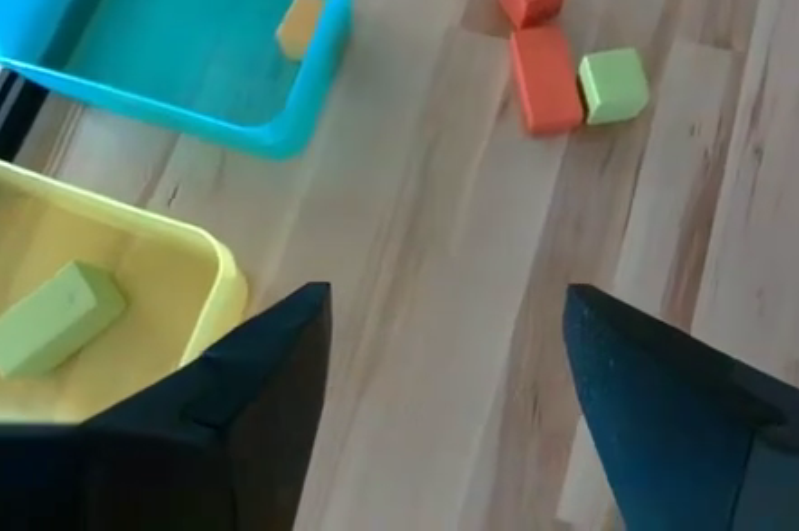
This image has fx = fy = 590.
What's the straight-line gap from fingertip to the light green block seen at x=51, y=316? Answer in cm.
Something like 27.1 cm.
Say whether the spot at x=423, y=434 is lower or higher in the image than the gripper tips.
The spot at x=423, y=434 is lower in the image.
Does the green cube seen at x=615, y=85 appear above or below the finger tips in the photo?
In the photo, the green cube seen at x=615, y=85 is above the finger tips.
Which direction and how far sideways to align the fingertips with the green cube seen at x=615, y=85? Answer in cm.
Maybe 10.2 cm right.
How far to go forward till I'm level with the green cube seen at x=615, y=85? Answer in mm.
About 221 mm, forward only.
